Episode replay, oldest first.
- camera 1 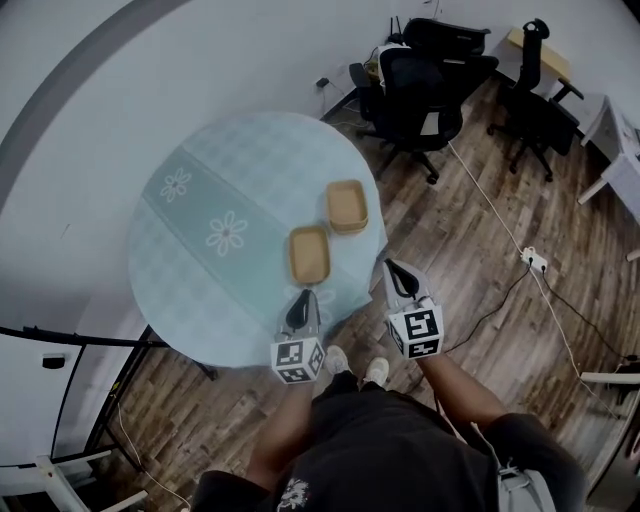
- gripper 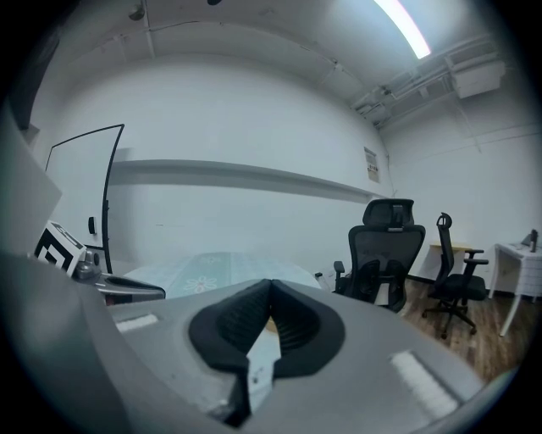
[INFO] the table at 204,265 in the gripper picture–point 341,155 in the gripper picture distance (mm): 1896
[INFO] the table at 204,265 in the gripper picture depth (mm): 738
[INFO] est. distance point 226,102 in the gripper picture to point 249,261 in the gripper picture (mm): 1444
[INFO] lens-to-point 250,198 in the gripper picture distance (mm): 1166
